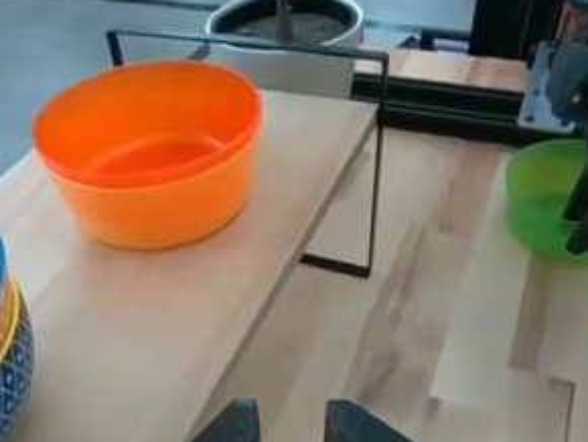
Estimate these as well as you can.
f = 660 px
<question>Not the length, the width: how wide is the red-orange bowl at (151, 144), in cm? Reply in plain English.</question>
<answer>The estimated width of the red-orange bowl at (151, 144) is 10.8cm.</answer>
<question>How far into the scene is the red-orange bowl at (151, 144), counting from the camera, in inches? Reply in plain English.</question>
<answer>The camera is separated from the red-orange bowl at (151, 144) by 15.3in.</answer>
